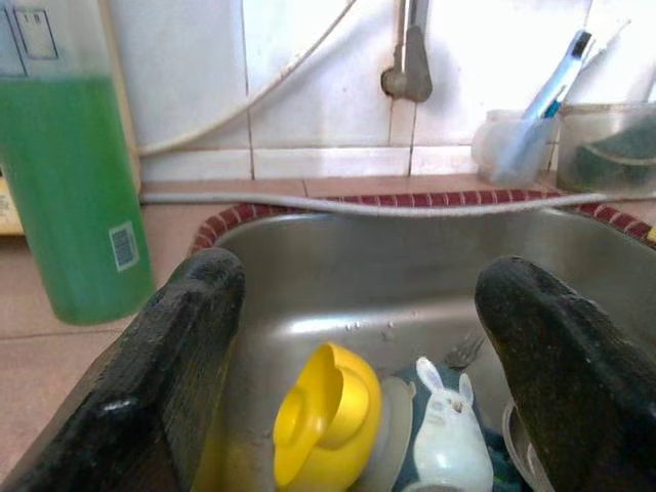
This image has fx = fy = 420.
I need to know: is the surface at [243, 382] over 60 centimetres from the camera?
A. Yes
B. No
B. No
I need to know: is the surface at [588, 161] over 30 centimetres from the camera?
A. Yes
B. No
A. Yes
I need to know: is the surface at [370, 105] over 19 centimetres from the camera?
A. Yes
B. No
A. Yes
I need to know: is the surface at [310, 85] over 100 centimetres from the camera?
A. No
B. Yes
A. No
